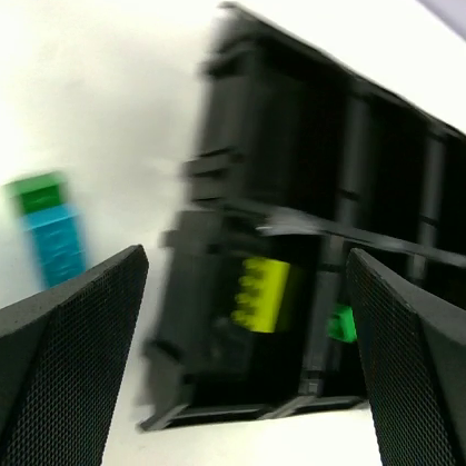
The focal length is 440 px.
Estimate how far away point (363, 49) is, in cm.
50.0
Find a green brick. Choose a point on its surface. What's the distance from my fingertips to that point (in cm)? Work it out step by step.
Where the fingertips would meet: at (244, 253), depth ≈ 14.9 cm
Green brick: at (39, 192), depth ≈ 28.2 cm
Ahead = object depth − fingertip depth = 28.2 − 14.9 = 13.3 cm
Right of the fingertips ≈ -13.9 cm
Down from the fingertips ≈ -2.3 cm
Straight-line distance = √(ahead² + right² + down²) = √(13.3² + (-13.9)² + (-2.3)²) = 19.4 cm
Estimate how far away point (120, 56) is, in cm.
34.2
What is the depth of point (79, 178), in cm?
32.5
